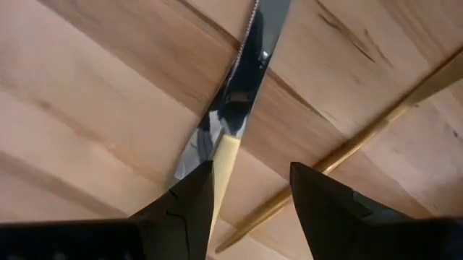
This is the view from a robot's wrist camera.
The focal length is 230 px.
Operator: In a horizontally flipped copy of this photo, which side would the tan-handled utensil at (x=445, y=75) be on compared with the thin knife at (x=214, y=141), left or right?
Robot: left
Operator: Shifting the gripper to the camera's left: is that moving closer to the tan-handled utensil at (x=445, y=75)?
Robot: no
